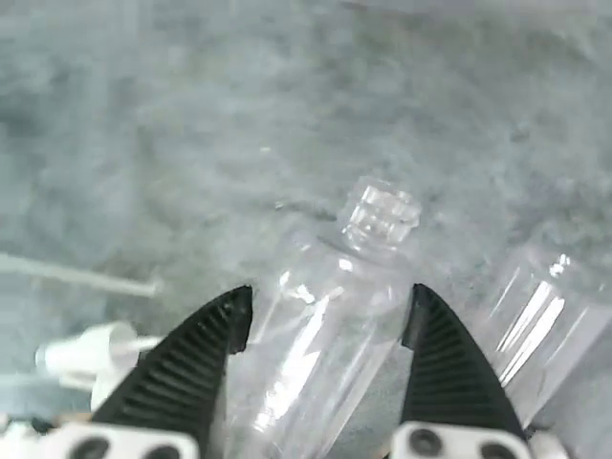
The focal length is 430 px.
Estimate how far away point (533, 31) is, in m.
0.149
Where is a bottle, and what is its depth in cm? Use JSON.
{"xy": [330, 322], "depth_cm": 20.2}
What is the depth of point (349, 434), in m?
0.232
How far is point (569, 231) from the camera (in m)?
0.186
